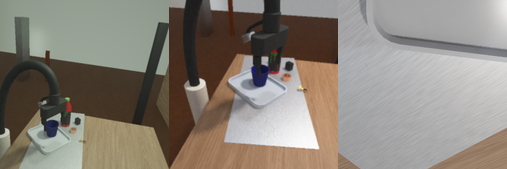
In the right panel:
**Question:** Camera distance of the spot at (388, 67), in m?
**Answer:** 0.268m, roughly.

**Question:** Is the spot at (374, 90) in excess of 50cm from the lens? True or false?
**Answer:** False.

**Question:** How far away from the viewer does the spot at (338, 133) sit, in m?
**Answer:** 0.319m.

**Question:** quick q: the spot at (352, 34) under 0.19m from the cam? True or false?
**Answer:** False.

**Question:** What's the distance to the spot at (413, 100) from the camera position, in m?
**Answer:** Depth: 0.291m.

